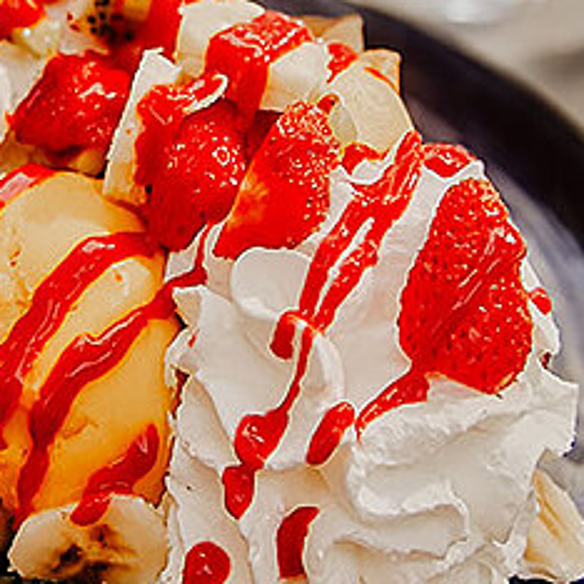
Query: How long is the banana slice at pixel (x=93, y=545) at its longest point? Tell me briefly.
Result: Somewhere around 2.6 cm.
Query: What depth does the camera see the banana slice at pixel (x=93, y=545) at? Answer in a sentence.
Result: The depth is 31.7 cm.
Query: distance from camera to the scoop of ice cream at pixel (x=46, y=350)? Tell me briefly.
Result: 32.4 cm from the camera.
